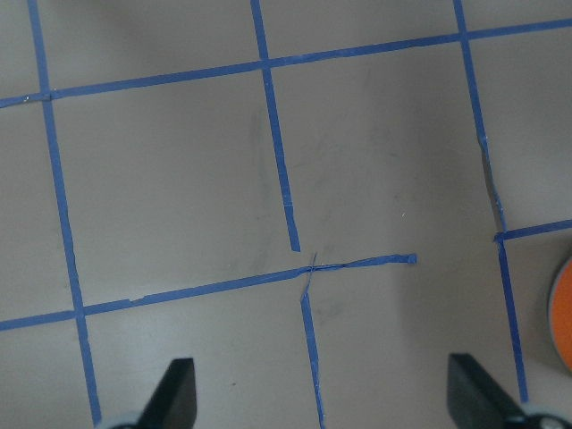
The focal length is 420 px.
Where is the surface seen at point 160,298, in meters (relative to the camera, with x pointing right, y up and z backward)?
(-0.140, -0.091, -0.457)

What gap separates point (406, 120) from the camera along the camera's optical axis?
48.3 centimetres

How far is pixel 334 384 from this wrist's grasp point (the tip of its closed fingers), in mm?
338

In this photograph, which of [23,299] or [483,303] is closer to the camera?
[23,299]

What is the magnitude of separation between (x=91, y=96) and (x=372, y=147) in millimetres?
320

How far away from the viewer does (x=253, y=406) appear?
0.462 m

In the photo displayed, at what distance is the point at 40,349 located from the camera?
0.447m

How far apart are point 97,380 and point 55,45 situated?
0.371 metres

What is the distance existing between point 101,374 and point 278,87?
0.374 m

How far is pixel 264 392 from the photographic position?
1.519 feet

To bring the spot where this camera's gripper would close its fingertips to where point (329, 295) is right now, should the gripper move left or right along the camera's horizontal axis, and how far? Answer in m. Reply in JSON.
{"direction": "right", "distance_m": 0.036}

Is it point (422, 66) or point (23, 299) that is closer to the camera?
point (23, 299)

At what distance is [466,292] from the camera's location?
0.483 meters

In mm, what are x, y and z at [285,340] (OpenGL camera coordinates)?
(-2, -140, -466)

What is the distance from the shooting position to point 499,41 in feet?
1.621

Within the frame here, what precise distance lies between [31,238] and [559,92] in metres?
0.633

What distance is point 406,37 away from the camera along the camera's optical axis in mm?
486

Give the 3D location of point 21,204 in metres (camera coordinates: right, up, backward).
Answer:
(-0.289, 0.013, -0.450)

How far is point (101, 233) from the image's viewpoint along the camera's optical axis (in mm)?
455

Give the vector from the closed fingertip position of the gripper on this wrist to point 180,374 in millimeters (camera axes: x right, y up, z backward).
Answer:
(-46, 7, 28)

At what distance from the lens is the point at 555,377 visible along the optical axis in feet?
1.600

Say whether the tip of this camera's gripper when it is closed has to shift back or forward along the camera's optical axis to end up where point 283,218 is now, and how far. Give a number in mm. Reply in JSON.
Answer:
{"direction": "forward", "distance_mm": 309}

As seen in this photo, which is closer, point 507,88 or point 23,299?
point 23,299

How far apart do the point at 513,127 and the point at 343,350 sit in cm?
33.1
